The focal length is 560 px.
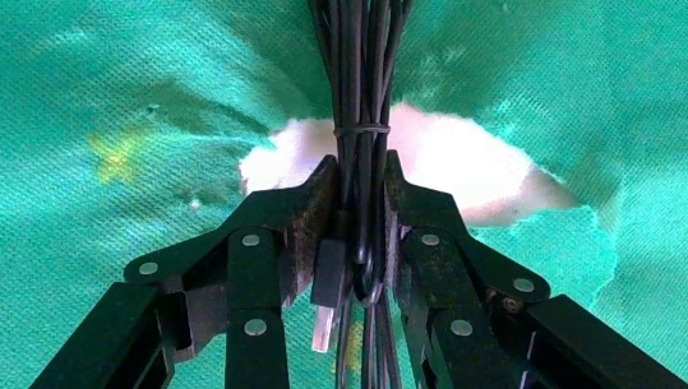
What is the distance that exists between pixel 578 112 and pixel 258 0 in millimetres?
106

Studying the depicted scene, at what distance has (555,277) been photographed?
0.594ft

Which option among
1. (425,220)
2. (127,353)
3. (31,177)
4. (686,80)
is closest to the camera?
(127,353)

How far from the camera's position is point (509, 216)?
0.578 ft

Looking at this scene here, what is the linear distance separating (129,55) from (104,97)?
0.013 metres

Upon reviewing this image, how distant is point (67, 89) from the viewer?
14.4 centimetres

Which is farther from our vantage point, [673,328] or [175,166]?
[673,328]

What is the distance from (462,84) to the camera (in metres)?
0.169

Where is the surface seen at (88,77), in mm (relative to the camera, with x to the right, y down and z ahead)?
(-69, -32, 145)

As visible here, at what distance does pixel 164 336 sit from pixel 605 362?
0.071 meters

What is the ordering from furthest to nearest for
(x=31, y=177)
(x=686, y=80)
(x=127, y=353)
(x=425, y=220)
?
(x=686, y=80)
(x=31, y=177)
(x=425, y=220)
(x=127, y=353)

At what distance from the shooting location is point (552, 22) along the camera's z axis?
17.5 cm

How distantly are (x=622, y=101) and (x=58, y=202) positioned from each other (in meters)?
0.174

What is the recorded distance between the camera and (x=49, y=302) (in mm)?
148

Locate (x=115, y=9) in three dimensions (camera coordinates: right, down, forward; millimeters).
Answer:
(-62, -50, 145)

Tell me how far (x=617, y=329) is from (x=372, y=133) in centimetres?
11.3

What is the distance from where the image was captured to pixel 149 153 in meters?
0.151

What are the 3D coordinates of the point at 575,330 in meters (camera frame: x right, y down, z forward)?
(0.036, 0.021, 0.091)

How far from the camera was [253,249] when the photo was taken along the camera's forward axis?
10.5cm

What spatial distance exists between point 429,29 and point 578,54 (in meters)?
0.050

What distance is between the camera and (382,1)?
0.458 feet

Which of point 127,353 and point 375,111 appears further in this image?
point 375,111

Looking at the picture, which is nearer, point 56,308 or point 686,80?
point 56,308
